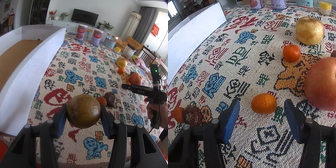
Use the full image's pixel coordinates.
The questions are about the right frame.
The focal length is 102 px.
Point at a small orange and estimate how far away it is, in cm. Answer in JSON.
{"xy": [263, 103], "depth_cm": 11.3}
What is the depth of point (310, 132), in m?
0.06
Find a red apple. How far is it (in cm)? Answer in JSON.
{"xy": [330, 83], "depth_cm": 8.5}
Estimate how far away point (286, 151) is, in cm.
9.6
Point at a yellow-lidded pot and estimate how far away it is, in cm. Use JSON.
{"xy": [326, 7], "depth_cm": 24.9}
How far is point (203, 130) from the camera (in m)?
0.06
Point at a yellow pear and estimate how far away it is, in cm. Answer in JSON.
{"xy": [309, 30], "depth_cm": 15.9}
